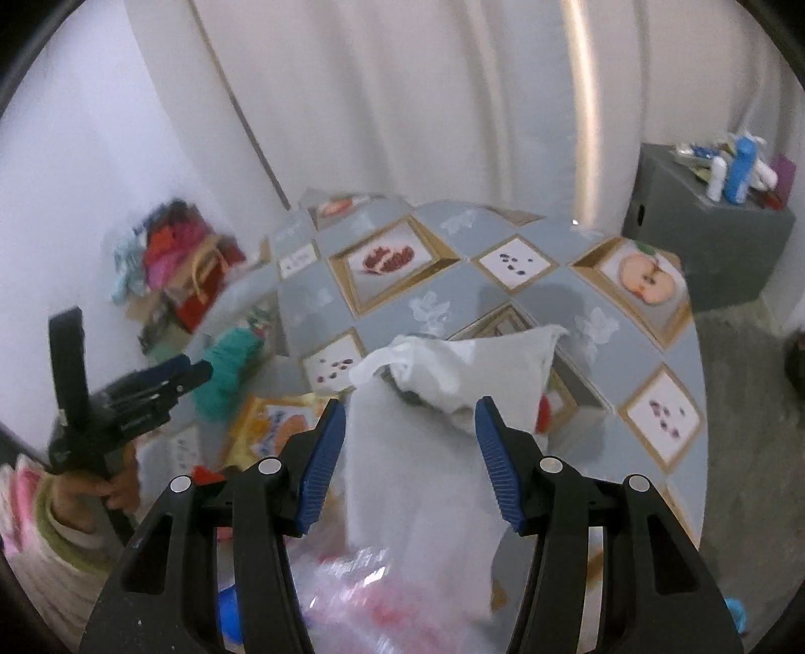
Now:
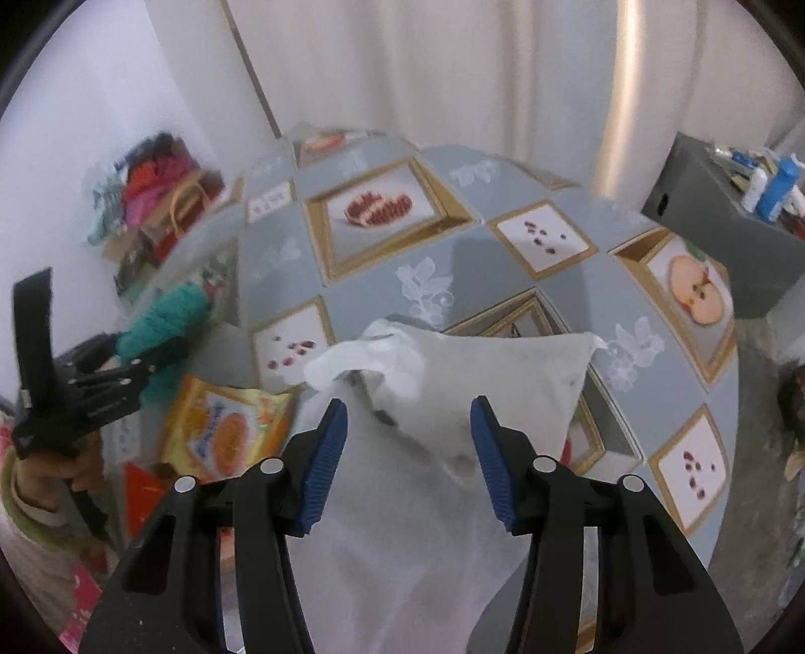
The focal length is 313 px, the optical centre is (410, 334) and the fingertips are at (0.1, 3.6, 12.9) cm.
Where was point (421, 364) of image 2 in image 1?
[432, 356]
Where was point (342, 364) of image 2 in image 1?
[377, 364]
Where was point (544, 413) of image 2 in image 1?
[524, 383]
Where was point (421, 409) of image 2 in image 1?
[435, 388]
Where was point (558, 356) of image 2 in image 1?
[530, 344]
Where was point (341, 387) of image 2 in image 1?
[378, 380]
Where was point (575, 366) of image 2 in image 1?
[544, 349]
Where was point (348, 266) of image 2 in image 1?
[371, 304]
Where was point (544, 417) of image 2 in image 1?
[523, 386]
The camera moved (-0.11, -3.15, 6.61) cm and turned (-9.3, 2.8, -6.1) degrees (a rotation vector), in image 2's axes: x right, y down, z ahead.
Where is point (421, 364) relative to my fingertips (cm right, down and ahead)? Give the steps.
Same point in image 1: (432, 356)
Lens distortion: small
Corrected for the turn = (432, 356) rotated by (9.3, -2.8, 6.1) degrees = (417, 307)
Disparity in y = 307 - 364 = -57 px
Pixels from centre = 307 - 334 = -27 px
Depth = (focal length · move down - pixels from centre · move ahead) / disparity = (313 · (-3.15) - (-27) · 6.61) / (-57) = (-985.95 - (-178.47)) / (-57) = -807.48 / (-57) = 14.2 cm
Right of the camera = (x - centre x) · depth / focal length = (421 - 410) · 14.2 / 313 = 0.5 cm
Down from the camera = (y - centre y) · depth / focal length = (364 - 334) · 14.2 / 313 = 1.4 cm
From the fingertips = (right, down, depth) - fingertips = (0.5, 1.4, 14.2) - (0.1, 3.6, 12.9) = (0.4, -2.2, 1.3) cm
Between the fingers? no
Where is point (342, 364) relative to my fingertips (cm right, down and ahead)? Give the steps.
Same point in image 1: (377, 364)
Lens distortion: small
Corrected for the turn = (377, 364) rotated by (9.3, -2.8, 6.1) degrees = (361, 309)
Disparity in y = 309 - 364 = -55 px
Pixels from centre = 309 - 334 = -25 px
Depth = (focal length · move down - pixels from centre · move ahead) / disparity = (313 · (-3.15) - (-25) · 6.61) / (-55) = (-985.95 - (-165.25)) / (-55) = -820.7 / (-55) = 14.9 cm
Right of the camera = (x - centre x) · depth / focal length = (342 - 410) · 14.9 / 313 = -3.2 cm
Down from the camera = (y - centre y) · depth / focal length = (364 - 334) · 14.9 / 313 = 1.4 cm
From the fingertips = (right, down, depth) - fingertips = (-3.2, 1.4, 14.9) - (0.1, 3.6, 12.9) = (-3.3, -2.2, 2.0) cm
Between the fingers? no
